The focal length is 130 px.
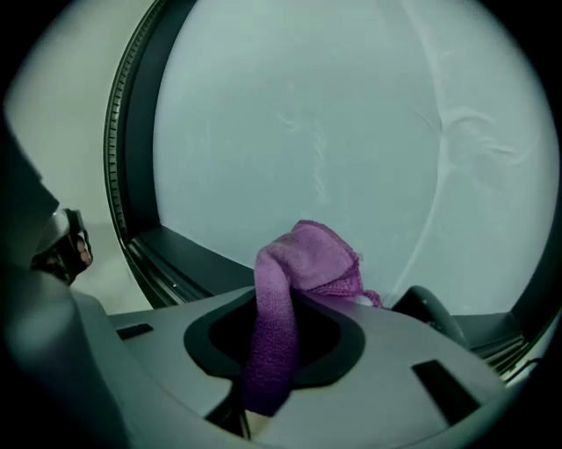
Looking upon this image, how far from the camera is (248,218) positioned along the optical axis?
0.131 meters

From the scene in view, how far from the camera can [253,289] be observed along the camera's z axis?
0.306 feet

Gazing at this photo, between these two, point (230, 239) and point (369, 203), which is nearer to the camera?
point (369, 203)

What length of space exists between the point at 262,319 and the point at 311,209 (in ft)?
0.291

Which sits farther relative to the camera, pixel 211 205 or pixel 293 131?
pixel 211 205

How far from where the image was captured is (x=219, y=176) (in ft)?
0.422

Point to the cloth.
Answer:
[304,260]

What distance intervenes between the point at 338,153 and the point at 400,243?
0.086 meters

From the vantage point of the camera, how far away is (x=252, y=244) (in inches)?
5.49

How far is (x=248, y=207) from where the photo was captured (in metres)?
0.127

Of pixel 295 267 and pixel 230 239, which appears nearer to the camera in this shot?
pixel 295 267

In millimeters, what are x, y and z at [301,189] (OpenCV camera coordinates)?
(16, -27, 103)

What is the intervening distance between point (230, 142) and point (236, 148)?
0.035 feet

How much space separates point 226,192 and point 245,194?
0.079 ft

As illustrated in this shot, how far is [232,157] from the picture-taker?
0.383 feet

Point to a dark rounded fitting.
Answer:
(425,307)

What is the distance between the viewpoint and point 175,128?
13.5cm

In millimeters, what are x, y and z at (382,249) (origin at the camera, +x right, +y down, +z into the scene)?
(82, 21, 92)

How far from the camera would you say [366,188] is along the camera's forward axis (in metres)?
0.085
